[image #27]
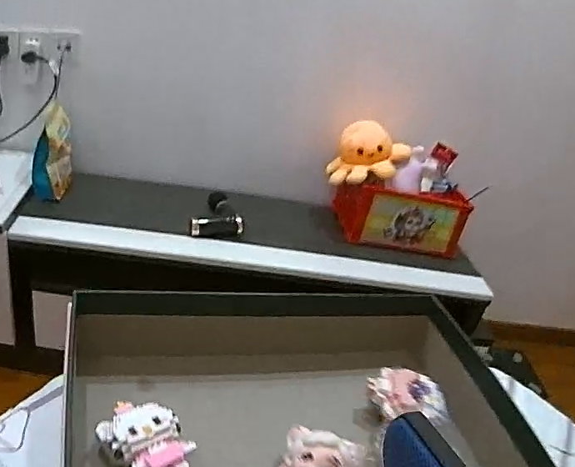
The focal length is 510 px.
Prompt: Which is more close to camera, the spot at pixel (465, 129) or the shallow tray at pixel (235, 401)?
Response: The shallow tray at pixel (235, 401).

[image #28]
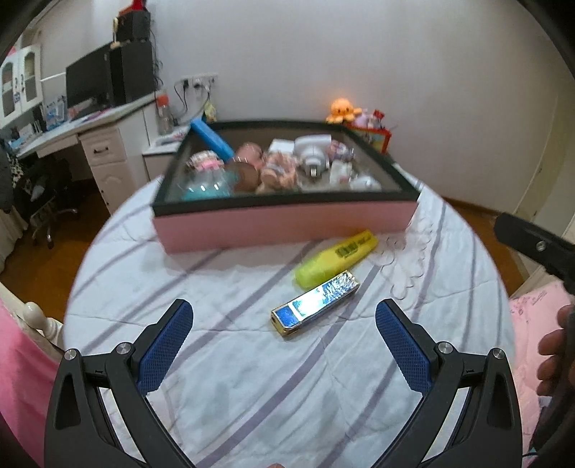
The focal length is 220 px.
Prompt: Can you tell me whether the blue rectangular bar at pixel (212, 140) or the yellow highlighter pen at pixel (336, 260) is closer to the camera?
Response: The yellow highlighter pen.

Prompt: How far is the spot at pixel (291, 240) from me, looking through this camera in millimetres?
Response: 225 mm.

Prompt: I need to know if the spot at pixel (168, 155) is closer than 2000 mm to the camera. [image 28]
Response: Yes.

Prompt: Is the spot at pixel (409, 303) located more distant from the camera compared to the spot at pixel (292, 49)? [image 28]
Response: No.

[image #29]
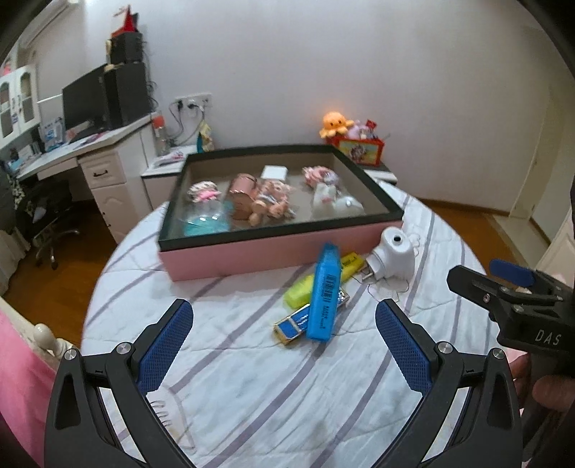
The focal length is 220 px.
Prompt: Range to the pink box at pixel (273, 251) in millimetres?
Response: 229 mm.

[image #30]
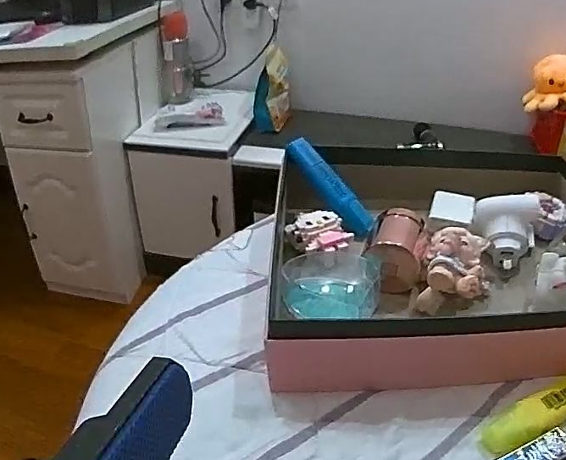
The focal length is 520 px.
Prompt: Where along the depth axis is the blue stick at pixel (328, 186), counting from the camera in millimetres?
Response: 451 mm.

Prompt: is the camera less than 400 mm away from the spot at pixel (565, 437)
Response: Yes.

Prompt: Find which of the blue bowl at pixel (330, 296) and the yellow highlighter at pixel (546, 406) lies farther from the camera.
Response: The blue bowl.

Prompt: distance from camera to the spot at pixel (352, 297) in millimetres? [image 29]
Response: 220 mm.

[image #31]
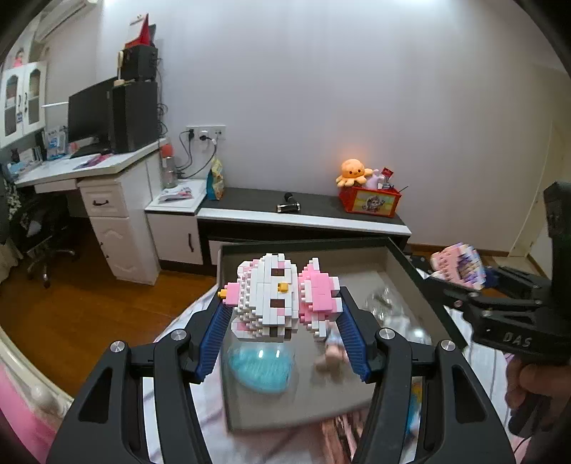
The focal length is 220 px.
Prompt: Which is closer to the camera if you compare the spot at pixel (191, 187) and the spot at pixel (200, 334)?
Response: The spot at pixel (200, 334).

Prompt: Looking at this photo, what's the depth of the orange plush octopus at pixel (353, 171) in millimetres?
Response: 1125 mm.

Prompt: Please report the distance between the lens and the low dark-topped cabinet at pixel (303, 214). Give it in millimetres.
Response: 1135 mm.

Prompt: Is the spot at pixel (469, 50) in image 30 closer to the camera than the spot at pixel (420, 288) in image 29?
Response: No.

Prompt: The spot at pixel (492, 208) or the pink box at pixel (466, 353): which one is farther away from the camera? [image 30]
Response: The spot at pixel (492, 208).

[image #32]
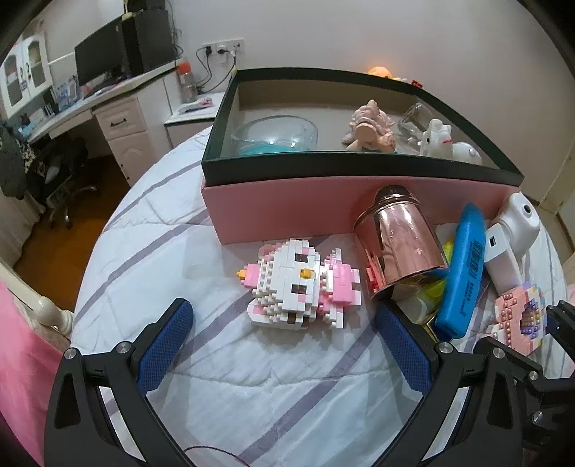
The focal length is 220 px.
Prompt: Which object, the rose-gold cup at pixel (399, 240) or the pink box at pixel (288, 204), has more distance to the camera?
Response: The pink box.

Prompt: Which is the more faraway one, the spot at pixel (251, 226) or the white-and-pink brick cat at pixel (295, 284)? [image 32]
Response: The spot at pixel (251, 226).

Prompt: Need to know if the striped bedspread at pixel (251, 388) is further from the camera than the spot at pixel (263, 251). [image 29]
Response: No.

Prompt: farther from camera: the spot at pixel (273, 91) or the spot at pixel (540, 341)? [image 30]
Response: The spot at pixel (273, 91).

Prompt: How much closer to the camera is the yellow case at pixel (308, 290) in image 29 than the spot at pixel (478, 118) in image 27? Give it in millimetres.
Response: 1227 mm.

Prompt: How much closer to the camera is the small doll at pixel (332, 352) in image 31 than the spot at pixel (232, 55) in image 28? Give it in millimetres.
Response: 757 mm.

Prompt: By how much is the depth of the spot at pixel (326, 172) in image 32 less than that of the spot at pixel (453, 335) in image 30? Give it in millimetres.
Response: 187 mm.

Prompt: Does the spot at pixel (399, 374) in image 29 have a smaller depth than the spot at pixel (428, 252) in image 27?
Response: Yes.

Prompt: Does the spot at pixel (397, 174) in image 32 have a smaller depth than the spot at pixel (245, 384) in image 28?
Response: Yes.

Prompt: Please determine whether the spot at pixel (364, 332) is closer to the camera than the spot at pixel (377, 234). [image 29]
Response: Yes.

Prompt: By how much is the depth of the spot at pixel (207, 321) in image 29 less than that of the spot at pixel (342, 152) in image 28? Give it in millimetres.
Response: 146 mm.

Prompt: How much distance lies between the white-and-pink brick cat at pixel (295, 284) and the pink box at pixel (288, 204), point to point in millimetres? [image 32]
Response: 43 mm.

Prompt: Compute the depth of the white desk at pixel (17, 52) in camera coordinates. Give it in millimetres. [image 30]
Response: 1073 mm.

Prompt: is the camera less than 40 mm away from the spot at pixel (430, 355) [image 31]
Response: No.

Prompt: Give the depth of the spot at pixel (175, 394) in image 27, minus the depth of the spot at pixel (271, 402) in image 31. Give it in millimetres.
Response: 145 mm.

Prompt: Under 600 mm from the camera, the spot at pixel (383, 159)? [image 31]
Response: No.

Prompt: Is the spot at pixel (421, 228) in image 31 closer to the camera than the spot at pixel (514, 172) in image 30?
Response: No.

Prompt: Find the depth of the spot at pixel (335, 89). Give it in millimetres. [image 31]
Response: 1018 mm.

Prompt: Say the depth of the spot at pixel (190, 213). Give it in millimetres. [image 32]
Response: 148 mm.

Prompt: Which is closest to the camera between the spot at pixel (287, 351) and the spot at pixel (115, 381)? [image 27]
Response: The spot at pixel (115, 381).

